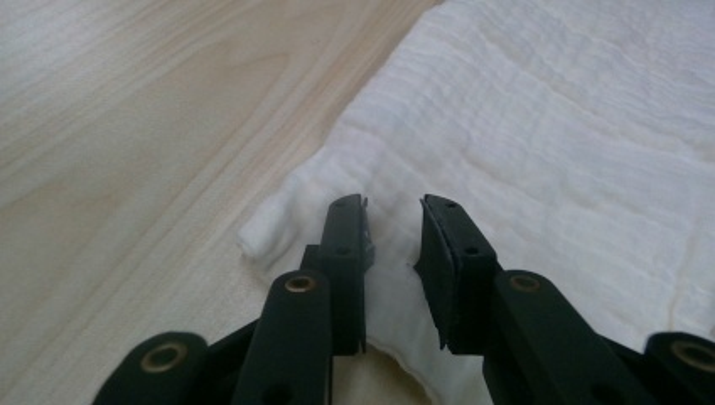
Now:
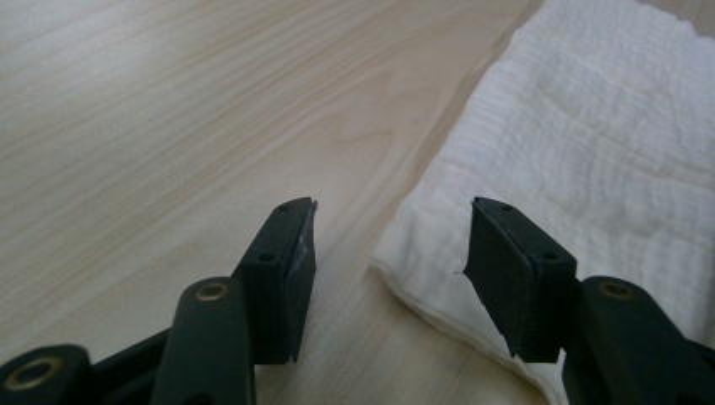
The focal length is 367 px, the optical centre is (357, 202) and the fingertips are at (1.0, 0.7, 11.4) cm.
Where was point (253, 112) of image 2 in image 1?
[129, 45]
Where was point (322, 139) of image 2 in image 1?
[208, 66]
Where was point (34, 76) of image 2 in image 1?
out of view
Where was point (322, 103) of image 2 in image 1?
[209, 30]
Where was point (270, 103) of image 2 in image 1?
[149, 35]
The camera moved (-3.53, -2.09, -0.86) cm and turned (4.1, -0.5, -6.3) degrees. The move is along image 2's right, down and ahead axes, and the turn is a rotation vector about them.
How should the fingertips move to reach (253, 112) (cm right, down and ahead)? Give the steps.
Same point in image 1: (129, 45)
Lens distortion: small
Without the rotation = (129, 45) rotated by (-4.1, 0.5, 6.3) degrees = (157, 53)
Shift in x = 157 − 253 = -96 px
Pixels from centre = 157 − 357 = -200 px
Depth = (focal length × move right − pixels from centre × move ahead) ÷ shift = (367 × (-3.53) − (-200) × (-0.86)) ÷ (-96) = (-1295.51 − 172) ÷ (-96) = -1467.51 ÷ (-96) = 15.3 cm
Right of the camera = (x − centre x) × depth ÷ focal length = (253 − 357) × 15.3 ÷ 367 = -4.3 cm
Down from the camera = (y − centre y) × depth ÷ focal length = (112 − 202) × 15.3 ÷ 367 = -3.8 cm
Offset = (right, down, depth) − fingertips = (-4.3, -3.8, 15.3) − (1.0, 0.7, 11.4) = (-5.3, -4.5, 3.9) cm
Between the fingers? no
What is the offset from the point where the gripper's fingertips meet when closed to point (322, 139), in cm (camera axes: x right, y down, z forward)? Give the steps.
Same point in image 1: (208, 66)
Lens distortion: small
Without the rotation = (208, 66) rotated by (-4.1, 0.5, 6.3) degrees = (229, 81)
Shift in x = 229 − 322 = -93 px
Pixels from centre = 229 − 357 = -128 px
Depth = (focal length × move right − pixels from centre × move ahead) ÷ shift = (367 × (-3.53) − (-128) × (-0.86)) ÷ (-93) = (-1295.51 − 110.08) ÷ (-93) = -1405.59 ÷ (-93) = 15.1 cm
Right of the camera = (x − centre x) × depth ÷ focal length = (322 − 357) × 15.1 ÷ 367 = -1.4 cm
Down from the camera = (y − centre y) × depth ÷ focal length = (139 − 202) × 15.1 ÷ 367 = -2.6 cm
Offset = (right, down, depth) − fingertips = (-1.4, -2.6, 15.1) − (1.0, 0.7, 11.4) = (-2.4, -3.3, 3.7) cm
Between the fingers? no
